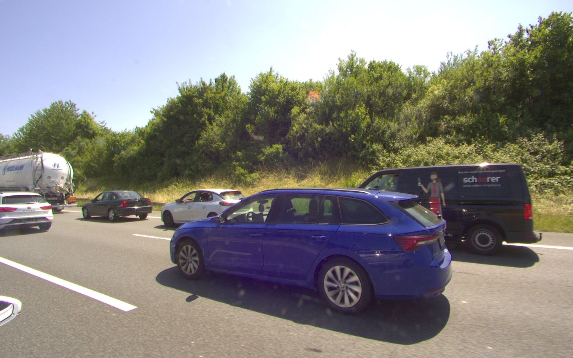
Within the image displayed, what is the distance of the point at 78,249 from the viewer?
24.3 feet

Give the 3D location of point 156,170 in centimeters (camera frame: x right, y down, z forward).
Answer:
(-1416, -91, 3253)

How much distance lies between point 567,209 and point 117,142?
42.4m

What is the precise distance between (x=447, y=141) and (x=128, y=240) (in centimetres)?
1841

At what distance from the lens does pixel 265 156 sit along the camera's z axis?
25.3m

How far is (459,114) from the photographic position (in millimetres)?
20365

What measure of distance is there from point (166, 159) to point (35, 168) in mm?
11771

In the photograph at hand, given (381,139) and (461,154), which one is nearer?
(461,154)

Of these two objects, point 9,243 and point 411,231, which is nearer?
point 411,231

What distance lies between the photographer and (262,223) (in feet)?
13.7

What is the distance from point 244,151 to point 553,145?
20317 millimetres

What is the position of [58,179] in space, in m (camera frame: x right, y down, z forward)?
(-14.42, 0.04, 18.85)

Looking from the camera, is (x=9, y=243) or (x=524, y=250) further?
(x=9, y=243)

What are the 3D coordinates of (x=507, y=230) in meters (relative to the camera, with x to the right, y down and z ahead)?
(4.53, 1.02, 6.12)

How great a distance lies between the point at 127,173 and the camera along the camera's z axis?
114ft

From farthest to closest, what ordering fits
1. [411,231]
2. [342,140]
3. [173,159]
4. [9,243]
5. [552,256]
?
[173,159] > [342,140] > [9,243] > [552,256] > [411,231]

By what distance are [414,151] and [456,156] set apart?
7.23 feet

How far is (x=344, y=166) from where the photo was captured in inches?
856

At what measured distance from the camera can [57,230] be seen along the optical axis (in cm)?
1069

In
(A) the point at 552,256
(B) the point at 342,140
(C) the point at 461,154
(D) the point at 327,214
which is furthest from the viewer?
(B) the point at 342,140

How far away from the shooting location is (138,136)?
1399 inches

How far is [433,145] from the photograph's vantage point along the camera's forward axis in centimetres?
1853

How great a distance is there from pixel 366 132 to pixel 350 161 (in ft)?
7.48
